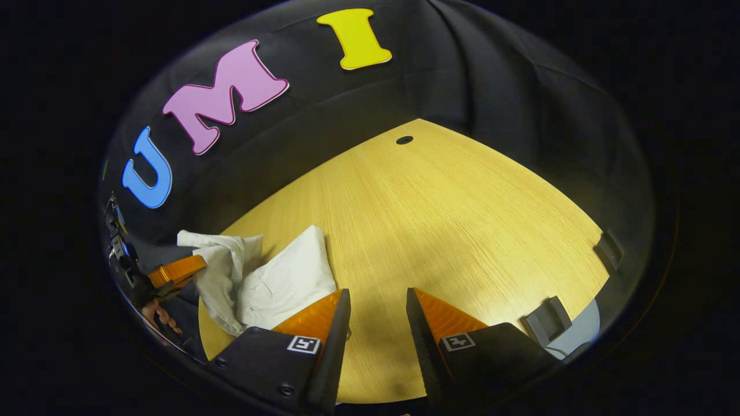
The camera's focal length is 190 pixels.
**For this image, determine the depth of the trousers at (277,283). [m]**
0.307

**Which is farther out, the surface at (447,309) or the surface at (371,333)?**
surface at (371,333)

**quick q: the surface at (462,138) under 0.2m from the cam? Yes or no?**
no

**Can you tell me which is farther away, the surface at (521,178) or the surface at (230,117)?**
surface at (230,117)

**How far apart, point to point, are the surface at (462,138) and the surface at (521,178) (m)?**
0.238

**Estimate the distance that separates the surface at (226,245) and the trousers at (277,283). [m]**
0.130

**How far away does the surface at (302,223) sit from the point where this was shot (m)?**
0.455

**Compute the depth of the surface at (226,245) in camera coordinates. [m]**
0.248

